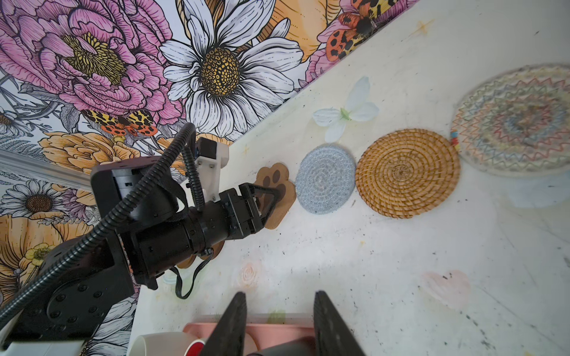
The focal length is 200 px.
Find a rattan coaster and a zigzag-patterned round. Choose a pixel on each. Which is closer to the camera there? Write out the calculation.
Rattan coaster: at (408, 168), depth ~ 23.8 cm
Zigzag-patterned round: at (511, 122), depth ~ 19.2 cm
Depths: 19.2 < 23.8
Closer: zigzag-patterned round
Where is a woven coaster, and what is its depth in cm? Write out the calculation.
Location: (325, 176)
Edges: (315, 213), (336, 145)
Size in the image = sqrt((336 - 315)**2 + (213 - 145)**2) = 71 px
Physical size ~ 10.5 cm
Distance from the camera = focal length * physical size / size in the image = 200 * 10.5 / 71 = 29.6 cm
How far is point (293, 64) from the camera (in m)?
0.401
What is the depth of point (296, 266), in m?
0.302
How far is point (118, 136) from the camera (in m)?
0.545
